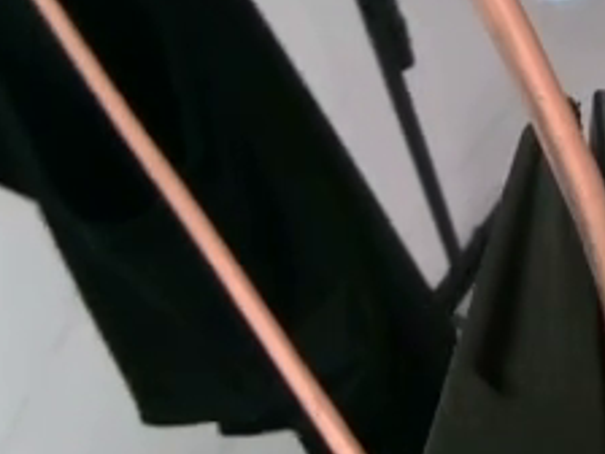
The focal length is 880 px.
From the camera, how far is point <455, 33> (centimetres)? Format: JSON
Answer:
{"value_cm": 161}
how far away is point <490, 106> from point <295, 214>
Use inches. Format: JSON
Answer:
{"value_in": 45}
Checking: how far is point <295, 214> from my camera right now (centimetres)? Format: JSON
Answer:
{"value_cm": 42}
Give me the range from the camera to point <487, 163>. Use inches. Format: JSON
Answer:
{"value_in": 56}
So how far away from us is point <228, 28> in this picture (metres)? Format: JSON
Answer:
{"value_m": 0.38}
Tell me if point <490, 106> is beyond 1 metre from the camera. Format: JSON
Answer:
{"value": true}
